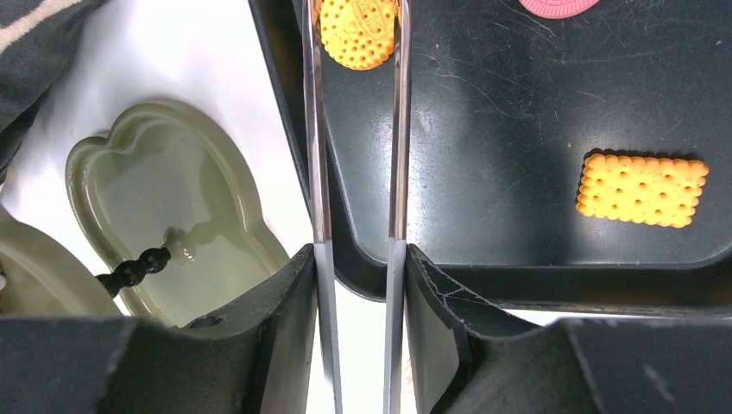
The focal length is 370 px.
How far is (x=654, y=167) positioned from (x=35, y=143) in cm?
55.0

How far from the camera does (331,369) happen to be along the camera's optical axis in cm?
12.2

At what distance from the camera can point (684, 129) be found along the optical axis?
0.554ft

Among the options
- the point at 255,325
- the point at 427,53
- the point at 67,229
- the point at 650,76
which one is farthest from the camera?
the point at 67,229

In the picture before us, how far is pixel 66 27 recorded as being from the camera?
266 millimetres

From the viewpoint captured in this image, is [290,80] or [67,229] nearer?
[290,80]

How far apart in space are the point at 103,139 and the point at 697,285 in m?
0.439

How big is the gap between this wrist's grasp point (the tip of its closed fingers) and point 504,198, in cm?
10.7

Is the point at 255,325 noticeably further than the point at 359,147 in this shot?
No

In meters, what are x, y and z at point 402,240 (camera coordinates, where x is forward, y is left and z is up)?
(0.129, -0.013, -0.011)

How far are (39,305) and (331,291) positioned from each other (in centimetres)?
21.6

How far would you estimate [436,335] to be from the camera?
7.8cm

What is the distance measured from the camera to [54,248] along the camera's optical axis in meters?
0.188

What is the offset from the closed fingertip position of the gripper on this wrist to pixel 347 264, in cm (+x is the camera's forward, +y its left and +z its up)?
(11.4, 1.0, -2.3)

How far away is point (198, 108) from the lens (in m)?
0.289

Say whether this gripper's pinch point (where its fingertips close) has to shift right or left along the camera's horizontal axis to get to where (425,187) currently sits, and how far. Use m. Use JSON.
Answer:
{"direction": "right", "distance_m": 0.040}

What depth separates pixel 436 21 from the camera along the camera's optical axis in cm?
19.7

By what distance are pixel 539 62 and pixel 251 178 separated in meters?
0.210

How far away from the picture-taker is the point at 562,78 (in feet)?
0.596

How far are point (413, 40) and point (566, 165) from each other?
0.106m

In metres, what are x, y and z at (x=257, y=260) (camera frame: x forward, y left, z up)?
(0.315, 0.090, -0.044)

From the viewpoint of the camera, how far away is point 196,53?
27.0 cm

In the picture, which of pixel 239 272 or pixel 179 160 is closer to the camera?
pixel 179 160

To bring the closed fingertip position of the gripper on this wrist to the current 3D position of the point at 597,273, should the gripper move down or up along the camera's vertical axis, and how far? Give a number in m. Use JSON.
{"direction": "down", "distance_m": 0.020}

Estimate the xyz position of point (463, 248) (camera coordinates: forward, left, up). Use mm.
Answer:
(236, -63, -26)

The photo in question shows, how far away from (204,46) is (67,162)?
0.694 feet

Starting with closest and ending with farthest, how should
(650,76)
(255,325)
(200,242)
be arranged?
(255,325), (650,76), (200,242)
